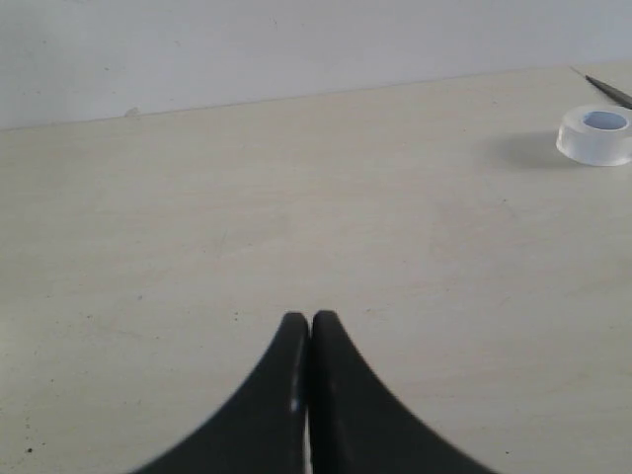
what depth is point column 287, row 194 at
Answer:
19.3 in
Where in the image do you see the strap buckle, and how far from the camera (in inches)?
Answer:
no strap buckle in view
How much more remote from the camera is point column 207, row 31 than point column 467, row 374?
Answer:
13.3 in
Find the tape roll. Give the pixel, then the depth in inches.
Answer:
column 597, row 134, 18.7 in
